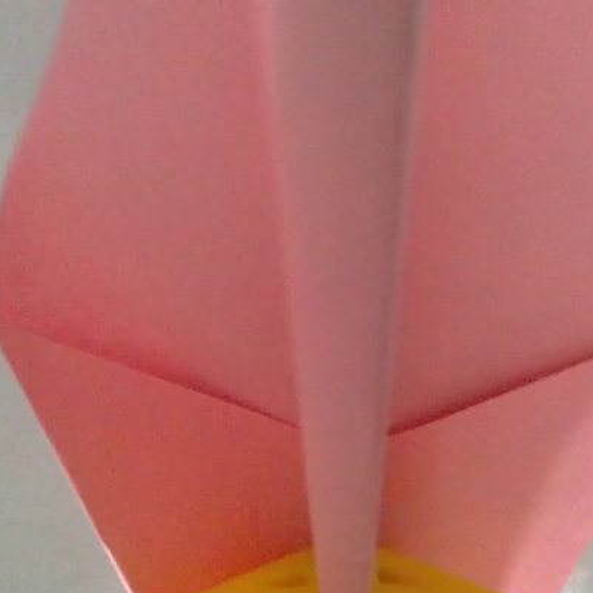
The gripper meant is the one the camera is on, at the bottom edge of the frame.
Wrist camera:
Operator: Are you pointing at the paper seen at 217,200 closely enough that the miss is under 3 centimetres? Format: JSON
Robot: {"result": false}
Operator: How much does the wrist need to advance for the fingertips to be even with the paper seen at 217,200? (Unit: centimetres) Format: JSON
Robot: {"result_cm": 1.2}
